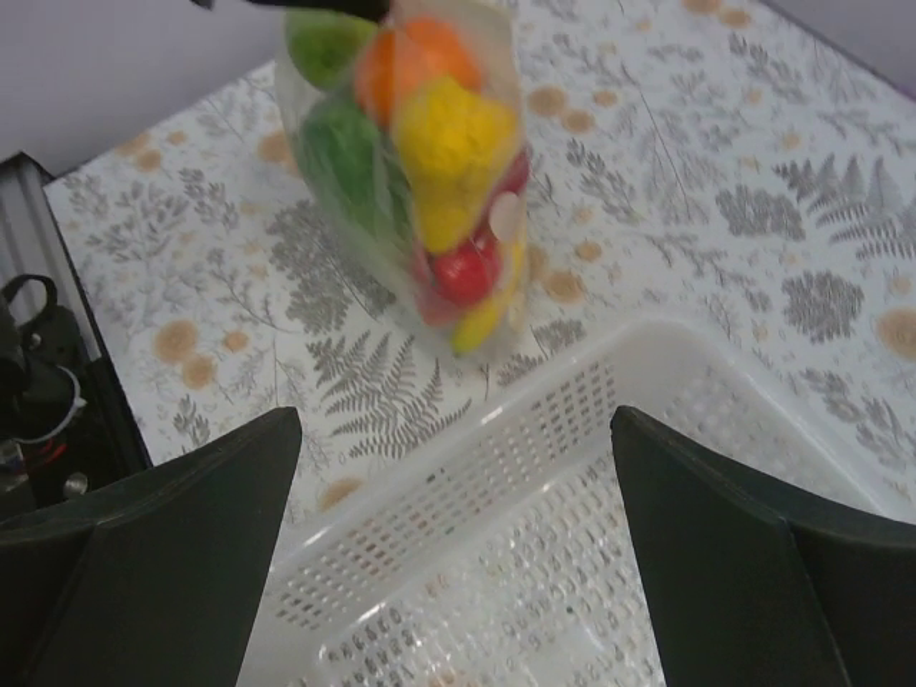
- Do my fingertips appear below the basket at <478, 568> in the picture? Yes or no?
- no
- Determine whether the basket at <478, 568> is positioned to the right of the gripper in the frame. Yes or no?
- yes
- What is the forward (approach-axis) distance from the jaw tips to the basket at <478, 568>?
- approx. 48 mm
